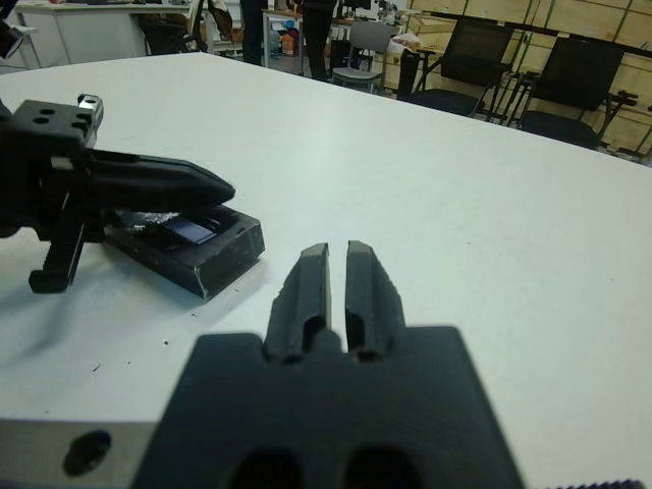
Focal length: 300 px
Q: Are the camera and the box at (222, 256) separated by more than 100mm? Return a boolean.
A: True
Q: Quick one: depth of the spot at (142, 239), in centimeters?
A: Approx. 18.2cm.
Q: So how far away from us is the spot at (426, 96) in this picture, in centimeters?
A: Approx. 195.2cm.
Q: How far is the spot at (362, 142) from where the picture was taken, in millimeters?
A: Approx. 408mm.
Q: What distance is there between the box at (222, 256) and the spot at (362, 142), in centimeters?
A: Approx. 29.7cm.
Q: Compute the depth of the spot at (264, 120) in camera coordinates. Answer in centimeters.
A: Approx. 43.8cm.
